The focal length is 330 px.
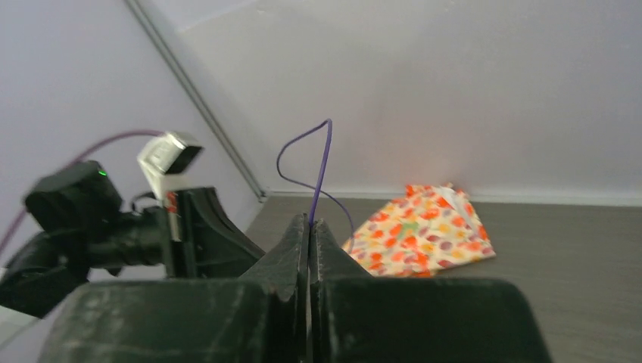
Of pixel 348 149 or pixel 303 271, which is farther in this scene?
pixel 348 149

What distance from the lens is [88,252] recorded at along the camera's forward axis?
0.332 meters

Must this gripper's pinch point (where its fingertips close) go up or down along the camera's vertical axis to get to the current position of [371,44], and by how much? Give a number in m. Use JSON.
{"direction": "up", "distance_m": 0.316}

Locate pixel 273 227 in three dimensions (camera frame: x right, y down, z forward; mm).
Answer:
(-139, 133, 1051)

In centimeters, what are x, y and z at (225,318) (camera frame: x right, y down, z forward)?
(-0.9, 1.3, 3.2)

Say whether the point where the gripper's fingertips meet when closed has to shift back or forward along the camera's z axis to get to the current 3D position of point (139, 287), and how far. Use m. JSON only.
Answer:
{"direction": "back", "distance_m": 0.115}

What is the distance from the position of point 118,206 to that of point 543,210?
31.79 inches

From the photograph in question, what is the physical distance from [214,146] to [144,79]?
287 mm

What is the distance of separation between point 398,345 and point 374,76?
2.490 feet

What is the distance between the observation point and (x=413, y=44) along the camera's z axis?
65.0 centimetres

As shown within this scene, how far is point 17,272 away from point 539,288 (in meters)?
0.775

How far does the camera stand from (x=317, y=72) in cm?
78.7

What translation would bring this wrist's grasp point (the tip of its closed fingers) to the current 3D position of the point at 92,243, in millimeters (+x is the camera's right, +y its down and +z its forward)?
(-224, 40, 179)

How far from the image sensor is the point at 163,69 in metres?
0.930

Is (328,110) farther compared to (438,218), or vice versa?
(328,110)

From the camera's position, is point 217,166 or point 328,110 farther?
point 217,166

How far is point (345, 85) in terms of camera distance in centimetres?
78.1

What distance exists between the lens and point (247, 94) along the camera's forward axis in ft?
3.072

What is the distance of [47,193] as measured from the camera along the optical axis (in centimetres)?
29.5

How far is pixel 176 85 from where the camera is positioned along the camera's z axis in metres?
0.963

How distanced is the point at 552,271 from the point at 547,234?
88 mm

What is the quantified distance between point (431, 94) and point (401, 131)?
123 millimetres

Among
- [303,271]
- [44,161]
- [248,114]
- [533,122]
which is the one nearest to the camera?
[303,271]

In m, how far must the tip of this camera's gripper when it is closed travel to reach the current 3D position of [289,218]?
0.912

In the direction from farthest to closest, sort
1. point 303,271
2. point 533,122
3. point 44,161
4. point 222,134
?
1. point 222,134
2. point 44,161
3. point 533,122
4. point 303,271

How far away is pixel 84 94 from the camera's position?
0.766m

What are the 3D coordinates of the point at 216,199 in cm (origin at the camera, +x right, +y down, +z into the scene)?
(-10.9, 1.5, 35.7)
